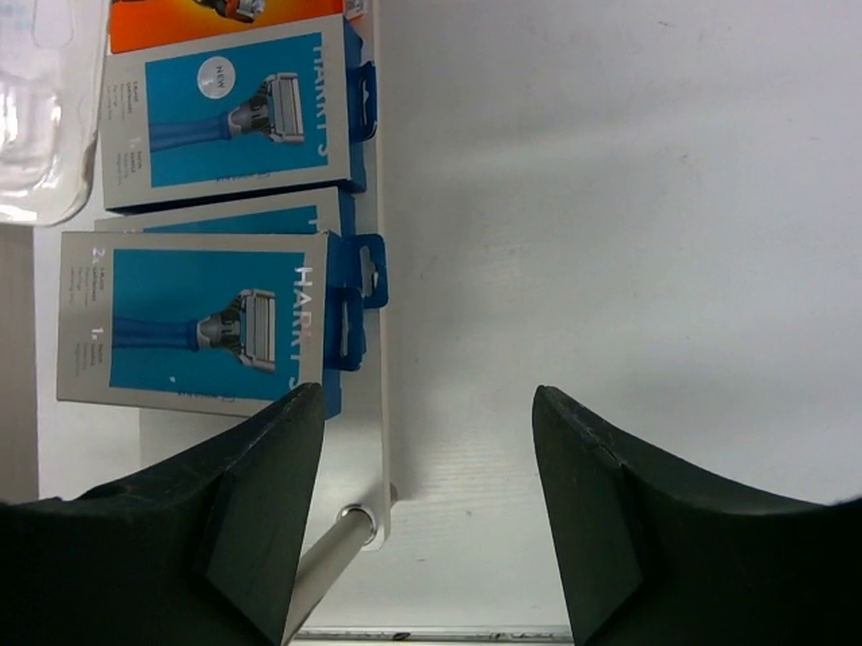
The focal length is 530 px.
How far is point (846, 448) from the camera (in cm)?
37.8
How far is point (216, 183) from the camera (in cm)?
36.1
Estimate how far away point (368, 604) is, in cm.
44.8
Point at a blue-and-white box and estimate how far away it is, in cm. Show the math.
Pixel: (267, 108)
Edge pixels: (230, 36), (244, 193)
Apparent span = √((244 − 230)² + (193 − 36)²) = 158 px
True span ≈ 10.9 cm
Depth = focal length × true span / apparent span = 530 × 10.9 / 158 = 36.6 cm
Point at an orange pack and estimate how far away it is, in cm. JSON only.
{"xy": [142, 23], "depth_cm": 38.2}
